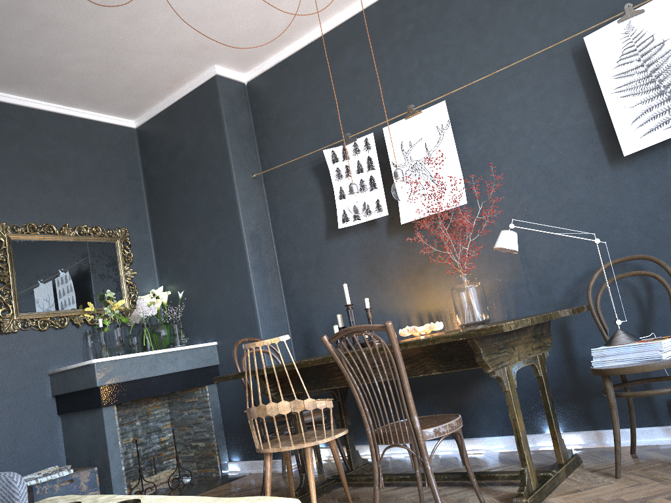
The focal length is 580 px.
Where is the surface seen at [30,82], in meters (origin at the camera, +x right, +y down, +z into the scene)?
(-2.17, -1.27, 4.13)

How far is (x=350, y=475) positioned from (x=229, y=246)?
1.93 m

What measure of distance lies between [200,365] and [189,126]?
1883mm

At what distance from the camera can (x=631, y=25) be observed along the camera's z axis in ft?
9.31

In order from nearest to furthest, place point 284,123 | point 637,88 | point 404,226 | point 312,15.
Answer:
point 637,88, point 404,226, point 312,15, point 284,123

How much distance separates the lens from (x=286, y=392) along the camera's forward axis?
9.92 feet

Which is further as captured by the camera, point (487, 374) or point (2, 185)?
point (2, 185)

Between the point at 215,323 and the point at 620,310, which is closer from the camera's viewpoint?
the point at 620,310

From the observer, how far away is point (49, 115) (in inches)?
176

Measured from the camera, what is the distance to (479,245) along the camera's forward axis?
11.2ft

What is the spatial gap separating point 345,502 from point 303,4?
306cm

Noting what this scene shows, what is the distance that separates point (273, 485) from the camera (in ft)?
11.8

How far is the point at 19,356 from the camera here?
3.89 m

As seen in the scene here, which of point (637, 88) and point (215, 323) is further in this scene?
point (215, 323)

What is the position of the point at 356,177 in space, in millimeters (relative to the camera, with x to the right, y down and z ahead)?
(137, -552, 3862)

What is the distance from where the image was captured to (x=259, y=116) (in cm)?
455

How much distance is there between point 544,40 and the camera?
3192 mm

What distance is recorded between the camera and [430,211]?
3.16 metres

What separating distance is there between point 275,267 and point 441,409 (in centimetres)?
163

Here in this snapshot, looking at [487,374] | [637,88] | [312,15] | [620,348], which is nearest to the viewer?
[620,348]

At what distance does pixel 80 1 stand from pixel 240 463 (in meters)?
3.20

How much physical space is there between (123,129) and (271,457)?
3460mm

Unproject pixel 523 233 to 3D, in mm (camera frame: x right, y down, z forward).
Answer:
(1055, -153, 3266)
